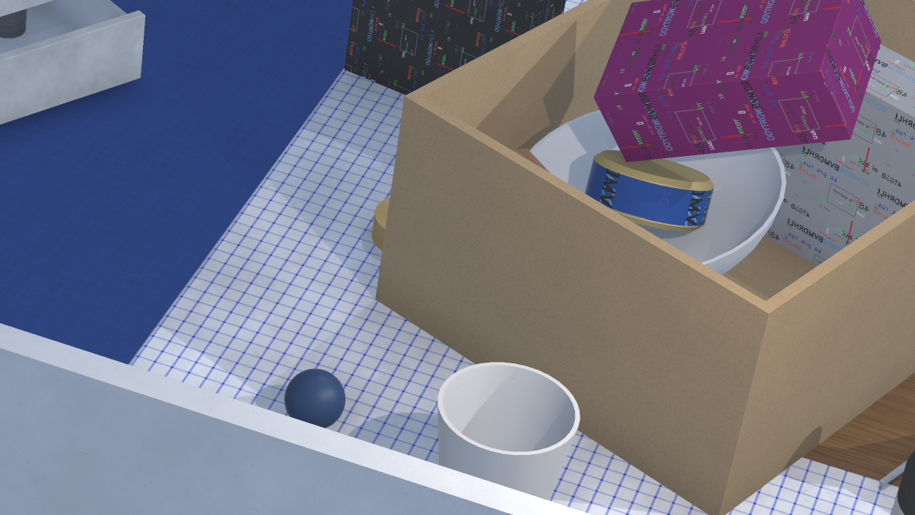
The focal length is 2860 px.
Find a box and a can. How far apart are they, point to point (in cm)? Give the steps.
Box: pixel (735, 75), depth: about 186.7 cm
Can: pixel (651, 191), depth: about 192.4 cm
Offset across the image: about 9.0 cm
Depth offset = 192.4 - 186.7 = 5.7 cm
Total distance = sqrt(offset across the image^2 + depth offset^2) = sqrt(9.0^2 + 5.7^2) = 10.7 cm
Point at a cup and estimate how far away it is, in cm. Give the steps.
Location: (506, 423)
Edges: (437, 401), (571, 444)
Size in the image = sqrt((571 - 437)^2 + (444 - 401)^2) = 141 px
True size: about 8.8 cm
Distance from the camera = focal length * true size / size in the image = 2860 * 8.8 / 141 = 178.5 cm
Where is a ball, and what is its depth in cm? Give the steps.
Location: (315, 398)
Edges: (287, 386), (343, 405)
Size in the image = sqrt((343 - 287)^2 + (405 - 386)^2) = 59 px
True size: about 3.8 cm
Distance from the camera = focal length * true size / size in the image = 2860 * 3.8 / 59 = 184.2 cm
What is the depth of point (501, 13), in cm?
211.3
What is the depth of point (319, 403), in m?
1.839
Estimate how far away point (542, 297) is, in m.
1.872
